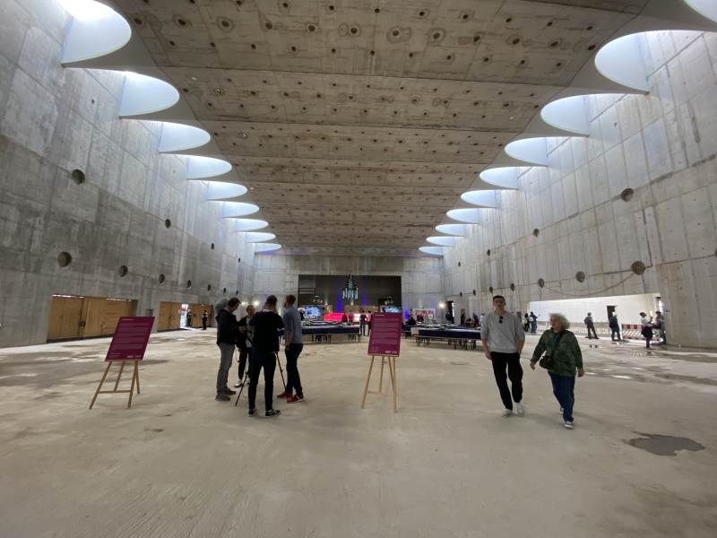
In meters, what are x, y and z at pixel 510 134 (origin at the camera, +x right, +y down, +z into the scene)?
(6.02, -5.31, 12.11)

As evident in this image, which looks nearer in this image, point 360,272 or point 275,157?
point 275,157

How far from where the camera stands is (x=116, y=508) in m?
1.96

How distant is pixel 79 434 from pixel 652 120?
1674cm

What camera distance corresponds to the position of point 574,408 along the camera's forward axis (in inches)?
162

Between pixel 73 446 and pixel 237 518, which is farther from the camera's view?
pixel 73 446

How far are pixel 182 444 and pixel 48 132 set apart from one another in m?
12.5

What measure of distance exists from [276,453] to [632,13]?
11.7 metres

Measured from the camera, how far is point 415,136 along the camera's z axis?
12.3m

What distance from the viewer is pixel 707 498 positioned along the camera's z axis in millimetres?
2109

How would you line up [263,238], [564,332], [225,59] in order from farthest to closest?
[263,238] > [225,59] > [564,332]

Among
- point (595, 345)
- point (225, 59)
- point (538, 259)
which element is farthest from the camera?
point (538, 259)

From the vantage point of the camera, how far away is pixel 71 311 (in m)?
12.2

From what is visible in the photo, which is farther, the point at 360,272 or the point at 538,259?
the point at 360,272

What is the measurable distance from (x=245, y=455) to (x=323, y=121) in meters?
11.3

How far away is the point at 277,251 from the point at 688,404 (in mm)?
31198

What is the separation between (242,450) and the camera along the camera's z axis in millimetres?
2777

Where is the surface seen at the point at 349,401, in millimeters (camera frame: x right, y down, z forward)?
(-135, 1890, 4367)

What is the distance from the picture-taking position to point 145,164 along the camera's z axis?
14664mm

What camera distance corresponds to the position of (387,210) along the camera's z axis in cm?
2062

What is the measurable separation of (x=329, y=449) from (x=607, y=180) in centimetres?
1526

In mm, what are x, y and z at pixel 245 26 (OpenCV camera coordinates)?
(-2897, -6195, 7805)

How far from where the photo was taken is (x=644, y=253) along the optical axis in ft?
36.2
